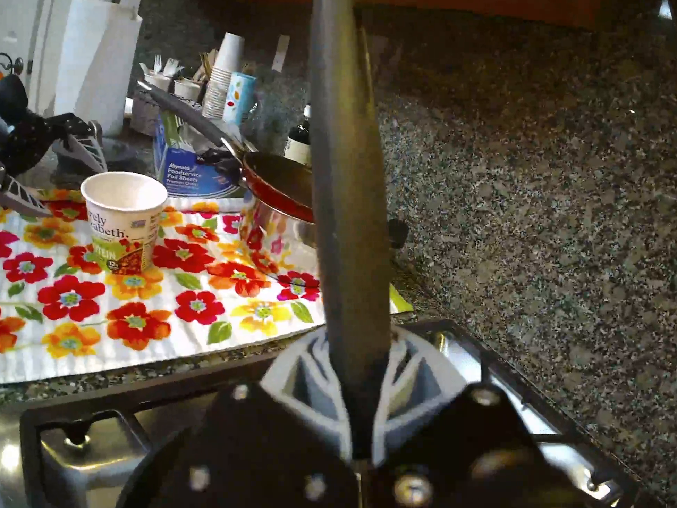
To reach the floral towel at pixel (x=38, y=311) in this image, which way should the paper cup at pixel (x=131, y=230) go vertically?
down
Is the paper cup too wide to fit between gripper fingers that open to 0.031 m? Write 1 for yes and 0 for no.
1
